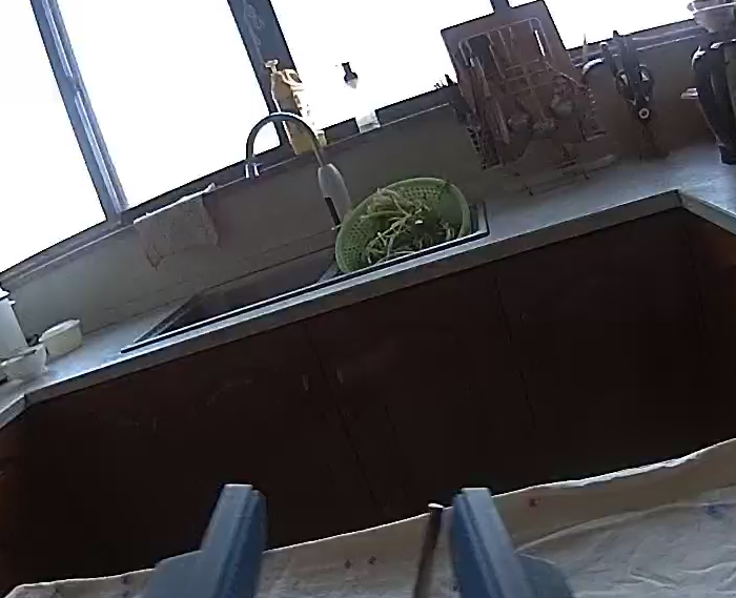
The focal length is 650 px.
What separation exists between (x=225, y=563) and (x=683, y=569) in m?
0.334

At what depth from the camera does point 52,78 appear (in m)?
1.897

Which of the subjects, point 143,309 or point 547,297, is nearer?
point 547,297

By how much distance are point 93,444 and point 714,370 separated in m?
1.298

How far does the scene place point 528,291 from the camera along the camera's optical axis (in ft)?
3.626

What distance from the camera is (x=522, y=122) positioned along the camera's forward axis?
1382 mm

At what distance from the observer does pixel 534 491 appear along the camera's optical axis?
417 millimetres

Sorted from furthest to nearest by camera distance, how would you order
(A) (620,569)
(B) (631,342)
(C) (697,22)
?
(C) (697,22), (B) (631,342), (A) (620,569)

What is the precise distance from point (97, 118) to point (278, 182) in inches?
29.79

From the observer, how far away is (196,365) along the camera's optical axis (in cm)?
124.1

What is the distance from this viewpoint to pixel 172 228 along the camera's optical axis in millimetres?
1749

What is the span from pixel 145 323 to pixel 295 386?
0.573 meters

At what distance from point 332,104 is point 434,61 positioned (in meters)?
0.309

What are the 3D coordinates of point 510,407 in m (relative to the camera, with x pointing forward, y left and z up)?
(1.171, -0.265, -0.199)

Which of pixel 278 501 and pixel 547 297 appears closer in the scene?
pixel 547 297

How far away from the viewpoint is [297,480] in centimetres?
128.2

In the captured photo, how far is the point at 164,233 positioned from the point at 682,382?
1.372 m

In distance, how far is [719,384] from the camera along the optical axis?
1038mm

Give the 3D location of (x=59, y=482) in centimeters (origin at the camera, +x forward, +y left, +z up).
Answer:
(135.4, 72.4, -42.6)

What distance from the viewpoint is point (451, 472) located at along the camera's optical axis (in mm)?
1226

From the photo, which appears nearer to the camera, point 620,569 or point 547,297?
point 620,569

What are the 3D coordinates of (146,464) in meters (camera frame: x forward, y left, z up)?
(1.329, 0.485, -0.359)

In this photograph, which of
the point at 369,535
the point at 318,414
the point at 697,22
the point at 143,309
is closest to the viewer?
the point at 369,535
